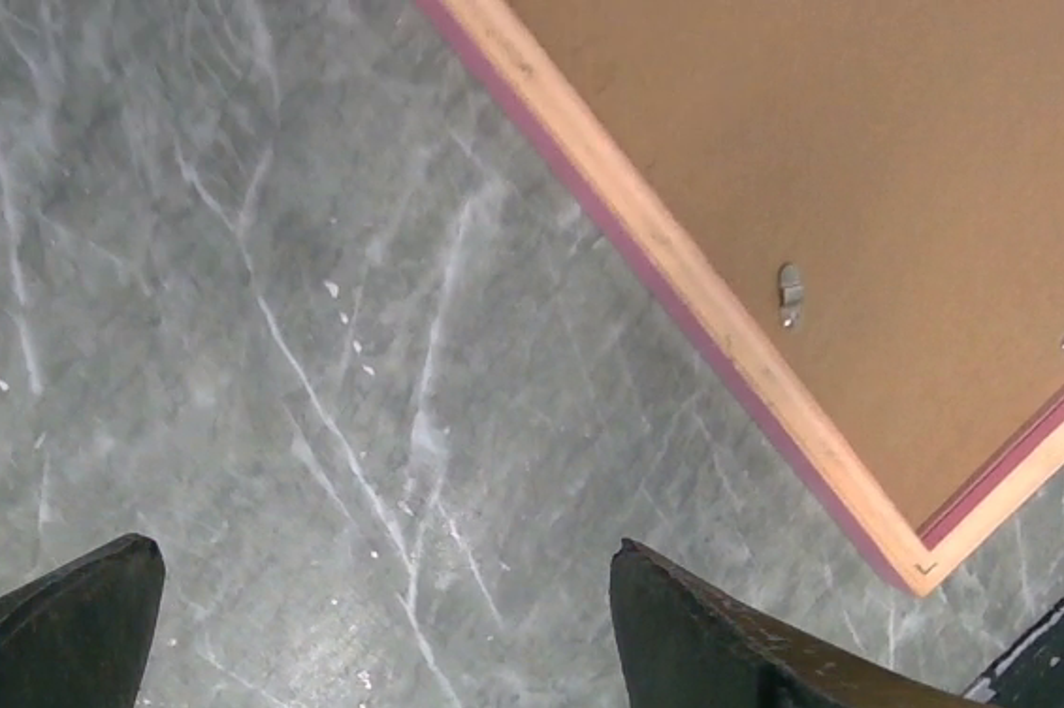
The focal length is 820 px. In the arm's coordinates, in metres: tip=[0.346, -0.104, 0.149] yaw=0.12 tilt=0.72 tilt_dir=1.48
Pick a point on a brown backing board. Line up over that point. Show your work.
Brown backing board: pixel (951, 151)
Where the gripper would land: (326, 433)
Error right in the image ~ 0.233 m
Error up in the image ~ 0.103 m
Image right, in the arm's axes = (cos(yaw), sin(yaw)) = (cos(0.12), sin(0.12)) = (0.993, 0.120)
Image up, in the arm's axes = (-sin(yaw), cos(yaw)) = (-0.120, 0.993)
Move = error right * image right + error up * image up = 0.233 * (0.993, 0.120) + 0.103 * (-0.120, 0.993) = (0.219, 0.130) m
New position = tip + move = (0.346, -0.104) + (0.219, 0.130) = (0.565, 0.026) m
Distance to move = sqrt(0.219**2 + 0.130**2) = 0.255 m
Already lined up (within 0.02 m)? 0.255 >= 0.02, so no
